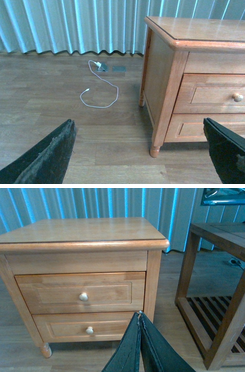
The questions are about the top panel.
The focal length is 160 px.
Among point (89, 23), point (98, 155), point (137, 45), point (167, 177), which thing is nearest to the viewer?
point (167, 177)

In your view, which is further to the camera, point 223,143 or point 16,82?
point 16,82

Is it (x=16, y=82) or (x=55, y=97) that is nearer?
(x=55, y=97)

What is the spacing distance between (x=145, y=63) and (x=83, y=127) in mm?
469

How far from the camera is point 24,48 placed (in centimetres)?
169.4

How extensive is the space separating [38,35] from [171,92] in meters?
1.661

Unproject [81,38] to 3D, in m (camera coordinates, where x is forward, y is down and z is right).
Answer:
(1.670, -0.566, -0.433)

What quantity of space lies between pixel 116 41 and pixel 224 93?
56.98 inches

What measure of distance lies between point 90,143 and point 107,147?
0.088 m

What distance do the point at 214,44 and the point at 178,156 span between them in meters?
0.499

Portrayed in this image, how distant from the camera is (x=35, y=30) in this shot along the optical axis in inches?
62.75

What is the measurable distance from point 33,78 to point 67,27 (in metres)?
0.633

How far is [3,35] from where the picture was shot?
1606 mm

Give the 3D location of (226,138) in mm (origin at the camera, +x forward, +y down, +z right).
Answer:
(80, 24, 54)

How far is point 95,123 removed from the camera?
860 mm

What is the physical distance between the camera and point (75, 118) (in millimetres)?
891

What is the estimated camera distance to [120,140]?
29.97 inches

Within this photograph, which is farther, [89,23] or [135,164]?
[89,23]

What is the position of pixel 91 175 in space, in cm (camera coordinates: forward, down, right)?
(61.0, 33.0, -12.4)

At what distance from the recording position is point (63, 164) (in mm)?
89

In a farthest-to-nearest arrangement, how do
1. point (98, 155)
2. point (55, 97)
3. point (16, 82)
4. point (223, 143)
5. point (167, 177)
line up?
point (16, 82) > point (55, 97) > point (98, 155) > point (167, 177) > point (223, 143)

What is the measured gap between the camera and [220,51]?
1.308 ft

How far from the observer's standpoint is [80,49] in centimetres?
172.8
